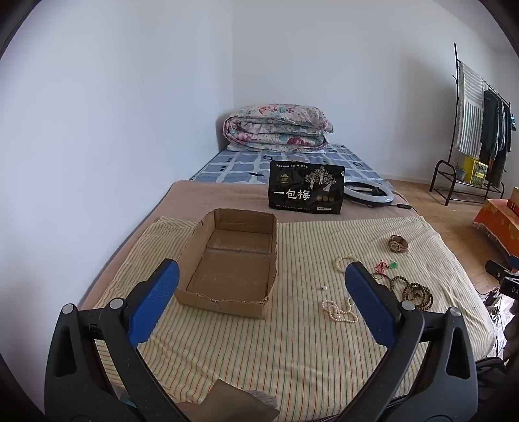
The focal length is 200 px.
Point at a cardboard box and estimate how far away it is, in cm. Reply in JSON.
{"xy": [227, 260], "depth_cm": 42.3}
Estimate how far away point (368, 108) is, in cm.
152.3
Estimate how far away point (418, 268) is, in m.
0.368
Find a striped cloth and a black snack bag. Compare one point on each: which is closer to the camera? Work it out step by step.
Striped cloth: pixel (310, 361), depth ≈ 22.9 cm
Black snack bag: pixel (298, 186), depth ≈ 60.7 cm
Compare the depths: 22.9 < 60.7
Answer: striped cloth
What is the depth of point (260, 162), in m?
1.105
